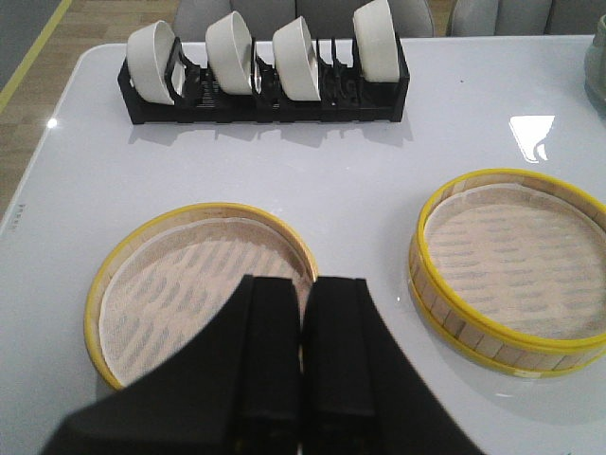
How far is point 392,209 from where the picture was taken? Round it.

59 cm.

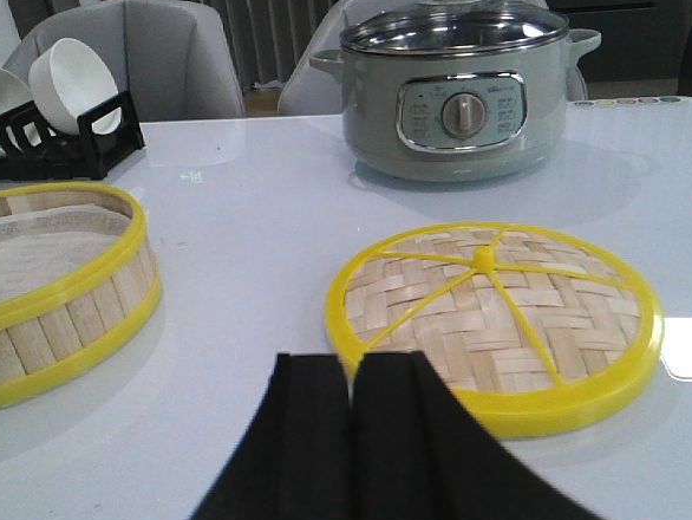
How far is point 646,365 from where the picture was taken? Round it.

33 cm.

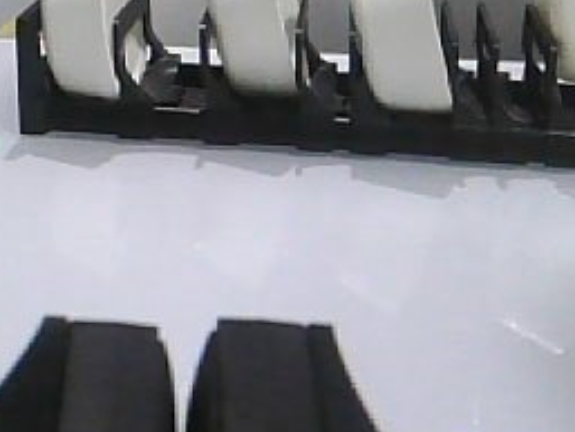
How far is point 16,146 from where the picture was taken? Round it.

69 cm.

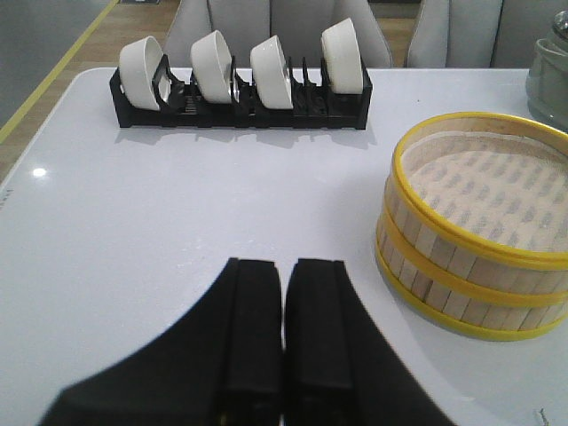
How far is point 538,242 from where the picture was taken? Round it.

39 cm.

